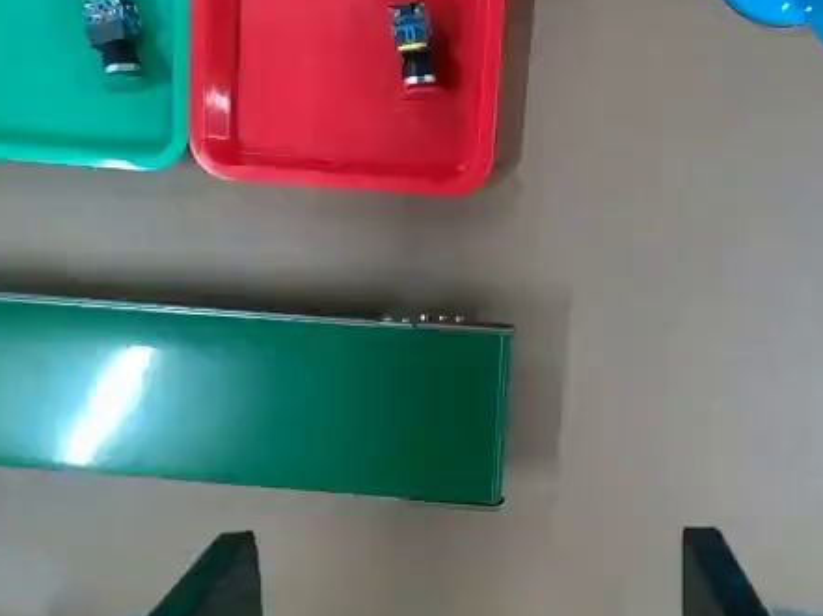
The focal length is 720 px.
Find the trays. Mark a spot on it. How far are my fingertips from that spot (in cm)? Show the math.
Where the fingertips would meet: at (476, 533), depth ≈ 15.6 cm
Trays: at (477, 54), depth ≈ 62.6 cm
Forward = object depth - fingertip depth = 62.6 - 15.6 = 47.0 cm
Right of the fingertips ≈ -2.5 cm
Down from the fingertips ≈ -25.1 cm
Total distance = √(forward² + right² + down²) = √(47.0² + (-2.5)² + (-25.1)²) = 53.3 cm
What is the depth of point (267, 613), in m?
0.714
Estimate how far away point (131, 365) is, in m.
0.606
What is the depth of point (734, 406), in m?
0.669
